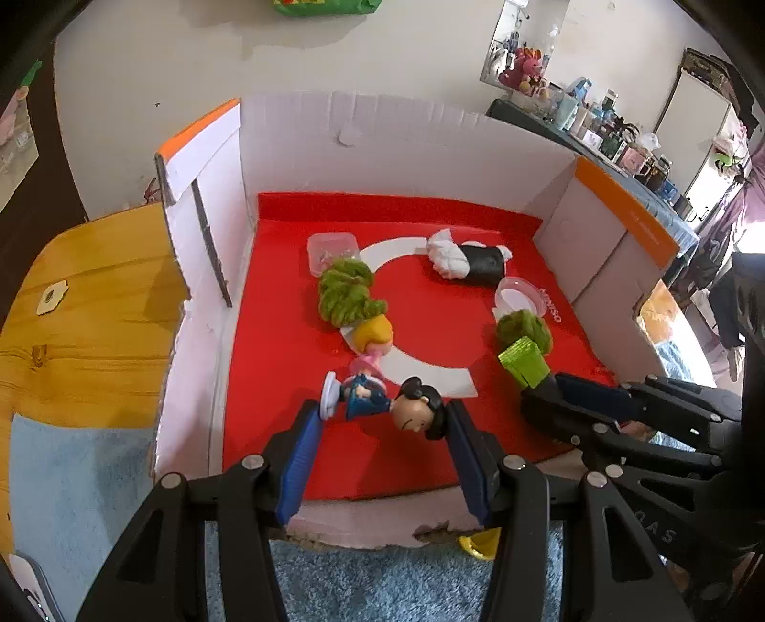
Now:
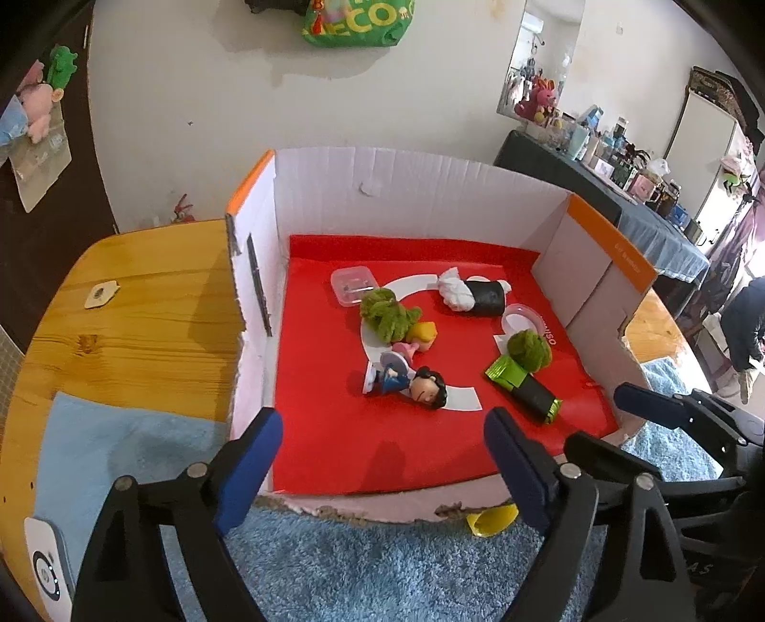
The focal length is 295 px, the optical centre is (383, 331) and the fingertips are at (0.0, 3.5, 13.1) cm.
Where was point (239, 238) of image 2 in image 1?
[173, 184]
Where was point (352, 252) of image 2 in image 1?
[332, 212]
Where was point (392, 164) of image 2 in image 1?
[375, 111]
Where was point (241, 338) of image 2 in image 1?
[182, 308]
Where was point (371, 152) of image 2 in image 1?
[350, 97]
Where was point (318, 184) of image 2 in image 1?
[290, 134]
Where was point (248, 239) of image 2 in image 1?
[192, 188]
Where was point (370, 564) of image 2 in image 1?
[354, 611]
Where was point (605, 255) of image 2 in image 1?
[618, 224]
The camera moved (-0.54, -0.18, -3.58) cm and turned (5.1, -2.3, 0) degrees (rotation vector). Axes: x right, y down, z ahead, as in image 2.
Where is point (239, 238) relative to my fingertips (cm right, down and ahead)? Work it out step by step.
Same point in image 1: (173, 184)
Lens distortion: too large to triangulate
Depth by eye ≈ 11.9 cm
Right of the camera ≈ -6.6 cm
Down from the camera ≈ -4.3 cm
From the fingertips = (right, down, depth) - fingertips = (-6.6, -4.3, 11.9) - (0.0, 3.5, 13.1) = (-6.6, -7.8, -1.2) cm
Would the fingertips close on that exact spot? no
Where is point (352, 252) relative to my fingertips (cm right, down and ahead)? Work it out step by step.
Same point in image 1: (332, 212)
Lens distortion: too large to triangulate
Depth by eye ≈ 25.7 cm
Right of the camera ≈ -2.8 cm
Down from the camera ≈ -7.2 cm
From the fingertips = (right, down, depth) - fingertips = (-2.8, -7.2, 25.7) - (0.0, 3.5, 13.1) = (-2.8, -10.7, 12.6) cm
Would the fingertips close on that exact spot? no
